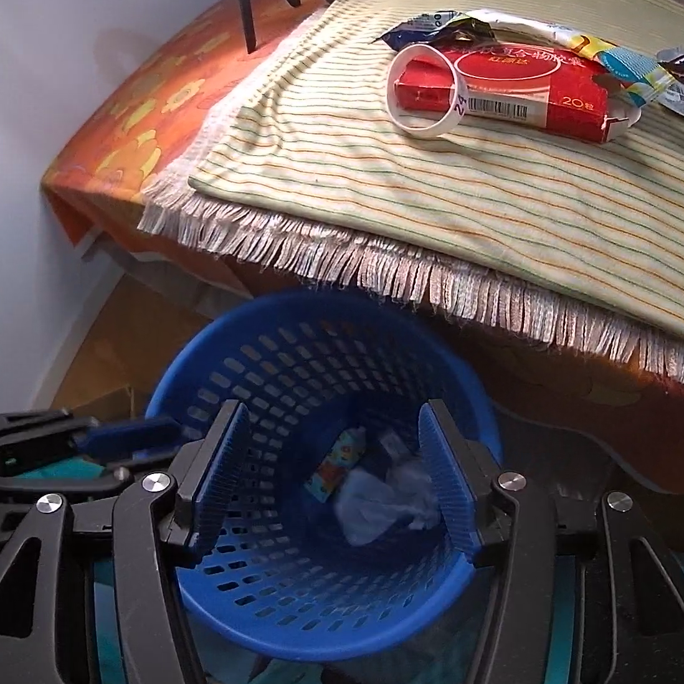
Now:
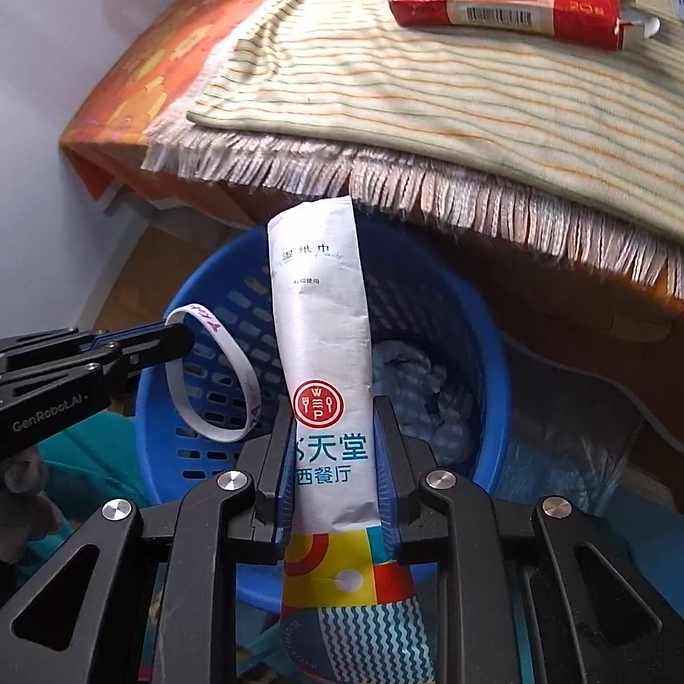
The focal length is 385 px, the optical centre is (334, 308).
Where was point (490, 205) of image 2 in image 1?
[490, 297]
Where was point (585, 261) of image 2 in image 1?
[571, 346]
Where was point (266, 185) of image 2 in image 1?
[277, 266]
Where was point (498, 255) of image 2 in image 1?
[493, 338]
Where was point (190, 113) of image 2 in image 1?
[192, 179]
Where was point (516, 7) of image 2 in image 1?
[513, 101]
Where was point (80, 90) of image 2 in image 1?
[64, 130]
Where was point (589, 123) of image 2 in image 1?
[577, 219]
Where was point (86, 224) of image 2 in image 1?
[63, 269]
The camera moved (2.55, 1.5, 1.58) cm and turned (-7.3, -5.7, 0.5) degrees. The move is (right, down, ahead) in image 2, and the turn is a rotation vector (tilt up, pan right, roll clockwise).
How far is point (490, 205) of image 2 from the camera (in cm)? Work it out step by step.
Same point in image 1: (490, 297)
Lens distortion: too large to triangulate
Depth by eye ≈ 13.9 cm
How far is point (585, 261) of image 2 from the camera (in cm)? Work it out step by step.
Same point in image 1: (571, 346)
Lens distortion: too large to triangulate
Depth by eye ≈ 11.7 cm
